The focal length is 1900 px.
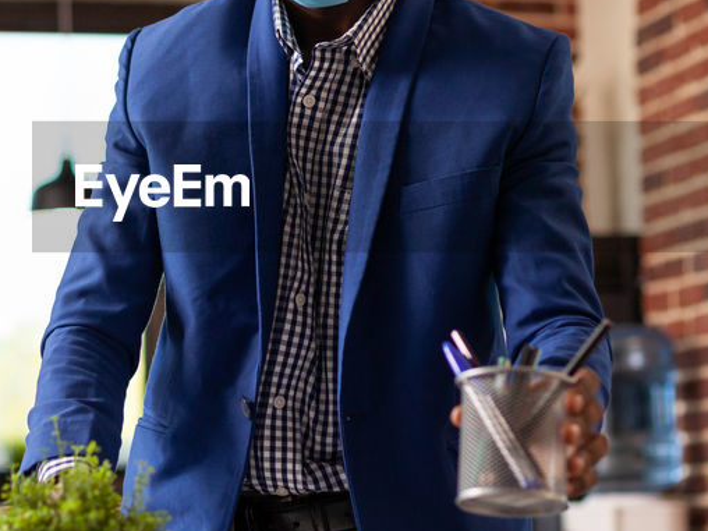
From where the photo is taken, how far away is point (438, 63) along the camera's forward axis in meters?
1.66

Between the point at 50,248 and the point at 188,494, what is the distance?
45 centimetres

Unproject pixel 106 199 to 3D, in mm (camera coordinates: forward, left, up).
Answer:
(1734, 226, 60)

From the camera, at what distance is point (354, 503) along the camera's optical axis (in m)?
1.55

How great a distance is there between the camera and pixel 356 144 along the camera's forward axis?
1650 mm

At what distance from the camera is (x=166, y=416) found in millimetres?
1644

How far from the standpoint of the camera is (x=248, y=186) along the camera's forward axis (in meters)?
1.64

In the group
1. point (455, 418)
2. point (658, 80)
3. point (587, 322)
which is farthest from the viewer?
point (658, 80)

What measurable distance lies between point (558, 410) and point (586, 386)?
0.25 feet

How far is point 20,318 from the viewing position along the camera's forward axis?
614 cm

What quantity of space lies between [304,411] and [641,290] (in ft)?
12.8

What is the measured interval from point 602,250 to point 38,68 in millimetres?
2017

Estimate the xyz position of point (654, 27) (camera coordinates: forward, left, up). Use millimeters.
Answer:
(5351, -843, 670)

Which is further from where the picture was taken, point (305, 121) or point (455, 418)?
point (305, 121)

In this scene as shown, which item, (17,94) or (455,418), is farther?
(17,94)

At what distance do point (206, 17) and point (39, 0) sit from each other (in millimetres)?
4607

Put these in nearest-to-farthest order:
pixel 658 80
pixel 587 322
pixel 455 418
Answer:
1. pixel 455 418
2. pixel 587 322
3. pixel 658 80

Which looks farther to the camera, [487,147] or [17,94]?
[17,94]

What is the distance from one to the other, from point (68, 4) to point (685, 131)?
2172mm

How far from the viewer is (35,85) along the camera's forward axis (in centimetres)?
624

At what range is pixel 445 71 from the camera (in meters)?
1.65

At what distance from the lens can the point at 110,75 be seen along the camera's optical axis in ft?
20.1

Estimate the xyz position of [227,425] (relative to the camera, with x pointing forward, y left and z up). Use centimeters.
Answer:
(160, 11, -13)
